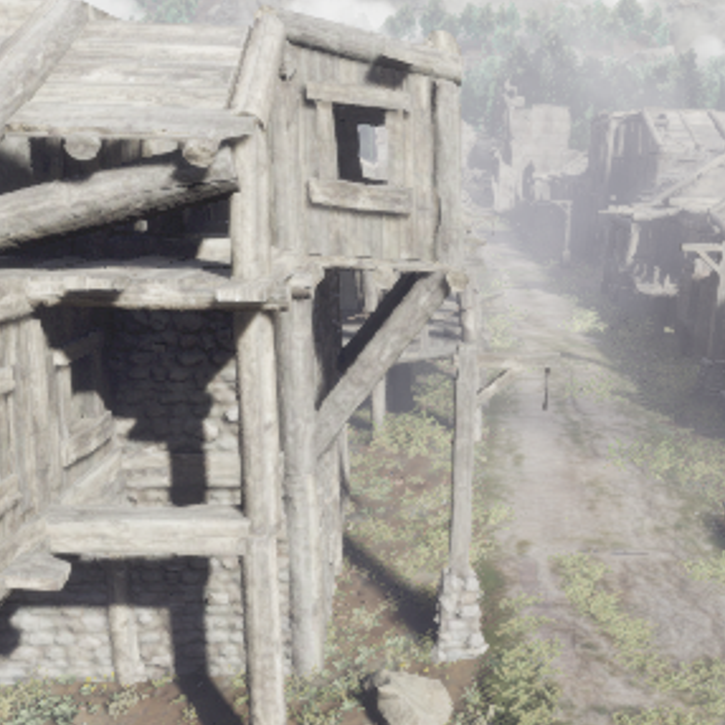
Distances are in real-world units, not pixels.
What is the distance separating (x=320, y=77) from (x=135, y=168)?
314 centimetres

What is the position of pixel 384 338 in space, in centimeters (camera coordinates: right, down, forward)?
(35, -33, 1124)

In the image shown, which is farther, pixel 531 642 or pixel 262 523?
pixel 531 642

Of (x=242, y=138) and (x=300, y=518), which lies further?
(x=300, y=518)

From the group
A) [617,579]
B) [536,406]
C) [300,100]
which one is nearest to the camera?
[300,100]

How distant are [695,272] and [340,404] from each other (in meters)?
22.5

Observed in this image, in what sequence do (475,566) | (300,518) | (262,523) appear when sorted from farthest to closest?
(475,566), (300,518), (262,523)

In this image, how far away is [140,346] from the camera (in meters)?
11.4

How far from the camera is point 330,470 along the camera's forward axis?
14205 mm

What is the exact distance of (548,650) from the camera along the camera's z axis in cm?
1207

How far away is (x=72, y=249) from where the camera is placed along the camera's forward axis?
36.4 ft

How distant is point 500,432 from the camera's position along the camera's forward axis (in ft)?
68.2

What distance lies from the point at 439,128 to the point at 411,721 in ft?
25.7

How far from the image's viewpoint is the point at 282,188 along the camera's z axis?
1071 cm

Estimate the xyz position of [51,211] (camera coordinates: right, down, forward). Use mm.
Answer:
(-3092, -1529, 8689)

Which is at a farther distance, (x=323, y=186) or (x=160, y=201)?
(x=323, y=186)

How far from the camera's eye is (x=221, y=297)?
829 centimetres

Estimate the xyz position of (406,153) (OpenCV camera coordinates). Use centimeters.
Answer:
(63, -276, 1072)

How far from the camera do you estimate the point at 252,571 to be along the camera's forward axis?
9.46m

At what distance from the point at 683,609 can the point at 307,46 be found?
1037 cm

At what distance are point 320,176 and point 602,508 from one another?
952 centimetres

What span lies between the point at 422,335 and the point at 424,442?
2659 millimetres

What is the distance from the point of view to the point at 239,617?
39.9ft
